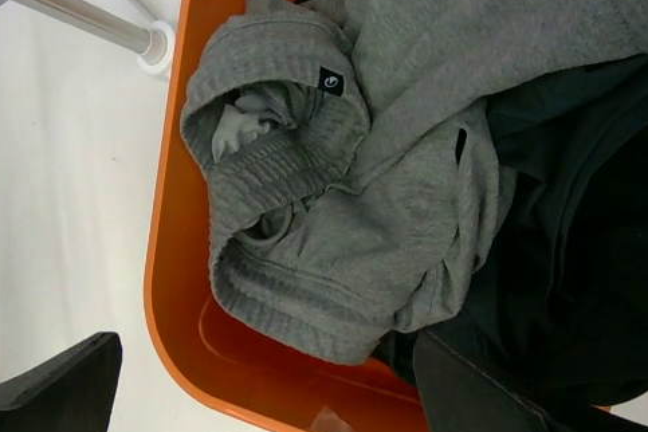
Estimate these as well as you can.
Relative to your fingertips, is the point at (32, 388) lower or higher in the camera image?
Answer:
lower
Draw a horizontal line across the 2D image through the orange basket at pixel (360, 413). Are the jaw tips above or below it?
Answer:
above
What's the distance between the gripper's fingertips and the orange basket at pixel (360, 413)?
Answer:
19.8cm
